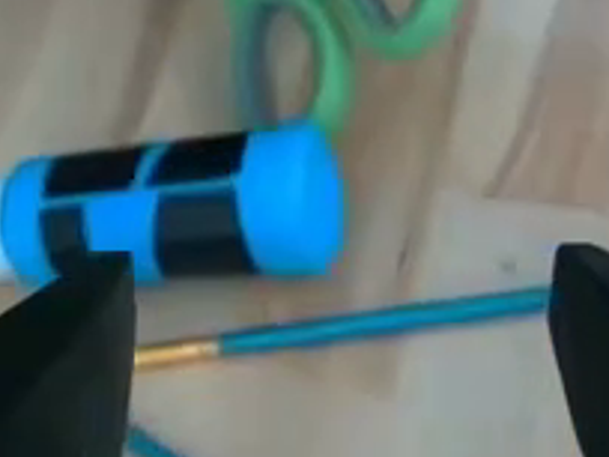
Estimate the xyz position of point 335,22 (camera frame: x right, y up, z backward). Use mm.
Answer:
(8, 55, -256)

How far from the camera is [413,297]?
0.716ft

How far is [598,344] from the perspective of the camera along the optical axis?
0.096 m

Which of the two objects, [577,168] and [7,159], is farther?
[7,159]

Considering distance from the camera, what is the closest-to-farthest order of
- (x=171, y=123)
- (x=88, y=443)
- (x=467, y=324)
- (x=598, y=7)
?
(x=88, y=443)
(x=467, y=324)
(x=598, y=7)
(x=171, y=123)

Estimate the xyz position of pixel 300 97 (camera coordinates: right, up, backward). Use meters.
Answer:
(-0.001, 0.035, -0.253)

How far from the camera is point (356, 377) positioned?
8.45 inches

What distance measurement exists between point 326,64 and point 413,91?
0.024m

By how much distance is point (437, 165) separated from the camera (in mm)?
231

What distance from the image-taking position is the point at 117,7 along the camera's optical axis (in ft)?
0.951

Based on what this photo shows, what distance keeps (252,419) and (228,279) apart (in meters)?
0.035

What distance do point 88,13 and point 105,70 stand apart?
26 millimetres

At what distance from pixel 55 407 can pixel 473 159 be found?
16.4cm

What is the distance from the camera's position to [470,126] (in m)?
0.233

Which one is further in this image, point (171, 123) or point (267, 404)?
point (171, 123)

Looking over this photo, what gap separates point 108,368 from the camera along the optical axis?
94 mm

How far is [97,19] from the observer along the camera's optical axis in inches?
11.44

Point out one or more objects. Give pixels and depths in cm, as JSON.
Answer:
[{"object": "blue-handled brush", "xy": [446, 315], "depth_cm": 21.2}, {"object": "blue paint tube", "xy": [135, 204], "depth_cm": 21.5}]
